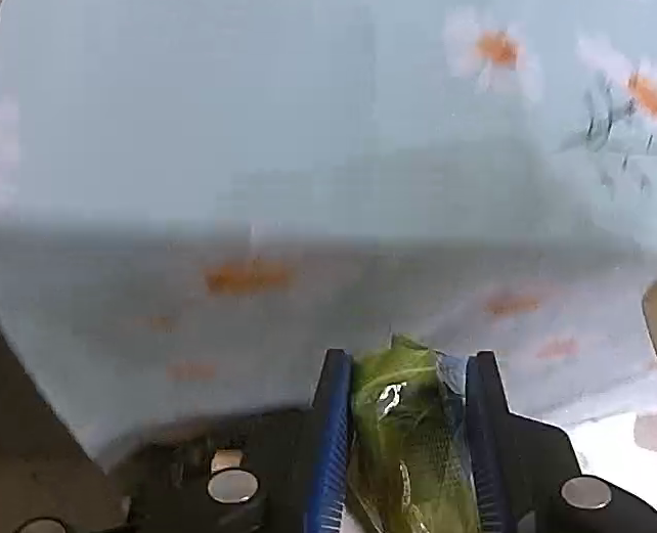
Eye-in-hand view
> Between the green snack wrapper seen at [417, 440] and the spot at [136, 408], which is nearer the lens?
The green snack wrapper seen at [417, 440].
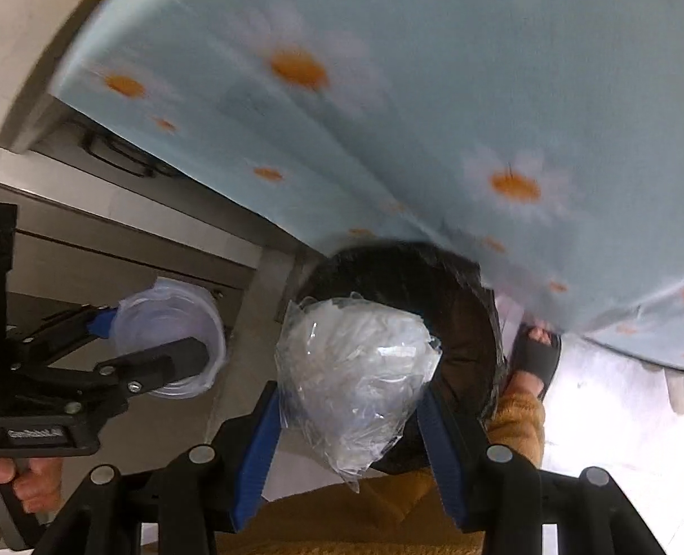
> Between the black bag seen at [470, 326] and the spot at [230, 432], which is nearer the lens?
The spot at [230, 432].
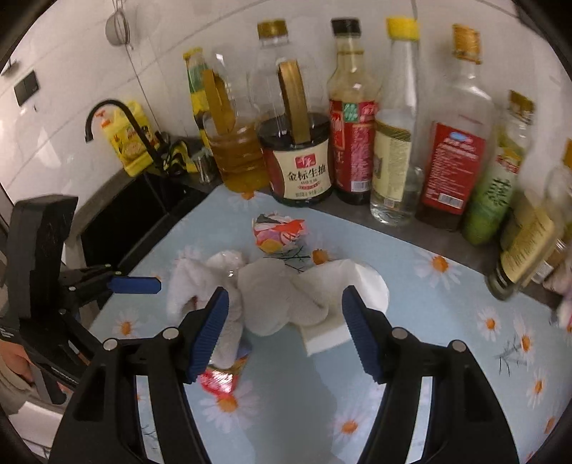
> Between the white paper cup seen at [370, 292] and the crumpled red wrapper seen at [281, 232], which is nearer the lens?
The white paper cup.
